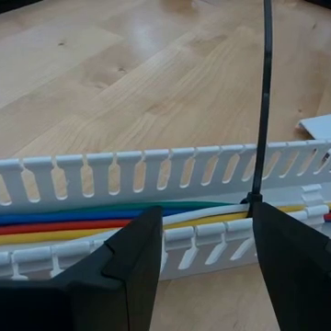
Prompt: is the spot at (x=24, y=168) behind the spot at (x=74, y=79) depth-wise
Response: no

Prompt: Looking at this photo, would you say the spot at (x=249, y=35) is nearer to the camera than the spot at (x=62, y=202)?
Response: no

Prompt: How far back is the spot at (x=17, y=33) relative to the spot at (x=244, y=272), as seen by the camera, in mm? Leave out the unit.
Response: 140

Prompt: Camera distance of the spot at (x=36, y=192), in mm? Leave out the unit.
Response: 176

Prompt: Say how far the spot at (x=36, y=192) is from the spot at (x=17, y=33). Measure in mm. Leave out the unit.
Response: 210

